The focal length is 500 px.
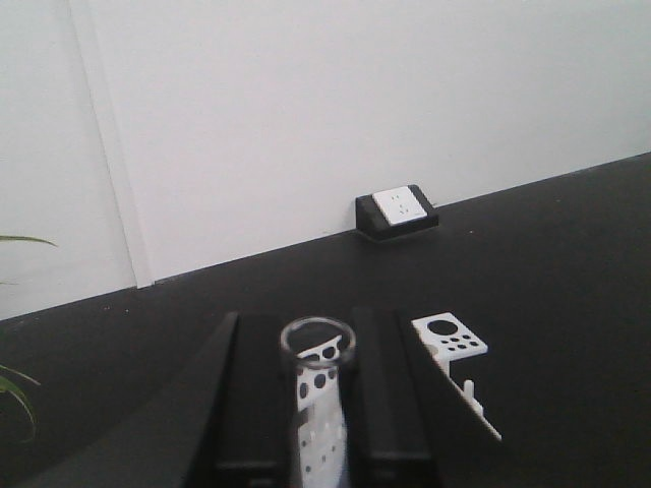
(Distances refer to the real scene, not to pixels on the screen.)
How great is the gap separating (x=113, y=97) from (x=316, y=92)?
0.347 meters

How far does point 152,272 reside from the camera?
886 mm

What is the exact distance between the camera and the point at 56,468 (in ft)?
0.218

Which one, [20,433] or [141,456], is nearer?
[141,456]

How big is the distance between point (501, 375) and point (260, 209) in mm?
518

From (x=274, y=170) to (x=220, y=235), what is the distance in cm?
15.6

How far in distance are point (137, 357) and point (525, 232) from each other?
0.721 m

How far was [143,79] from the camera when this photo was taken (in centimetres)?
79.0

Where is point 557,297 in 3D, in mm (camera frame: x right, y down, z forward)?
(355, 111, 742)

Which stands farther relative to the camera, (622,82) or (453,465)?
(622,82)

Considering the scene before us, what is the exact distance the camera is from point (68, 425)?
0.572m

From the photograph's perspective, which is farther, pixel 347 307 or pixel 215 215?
pixel 215 215

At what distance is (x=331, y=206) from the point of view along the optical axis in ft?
3.310

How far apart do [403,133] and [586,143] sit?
1.829 ft

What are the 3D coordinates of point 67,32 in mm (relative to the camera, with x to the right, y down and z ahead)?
(-355, -272, 727)

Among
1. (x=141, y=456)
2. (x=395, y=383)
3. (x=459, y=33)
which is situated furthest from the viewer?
(x=459, y=33)

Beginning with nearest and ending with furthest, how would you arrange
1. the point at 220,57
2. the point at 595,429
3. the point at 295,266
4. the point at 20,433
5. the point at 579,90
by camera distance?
the point at 595,429 → the point at 20,433 → the point at 220,57 → the point at 295,266 → the point at 579,90

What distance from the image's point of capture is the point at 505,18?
41.23 inches

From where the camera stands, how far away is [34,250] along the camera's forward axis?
2.615ft

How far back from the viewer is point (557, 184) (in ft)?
3.944

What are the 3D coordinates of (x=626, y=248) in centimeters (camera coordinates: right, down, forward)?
(53.3, 4.6, 87.1)

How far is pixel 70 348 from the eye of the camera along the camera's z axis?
71.7 centimetres

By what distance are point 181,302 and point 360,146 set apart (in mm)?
452
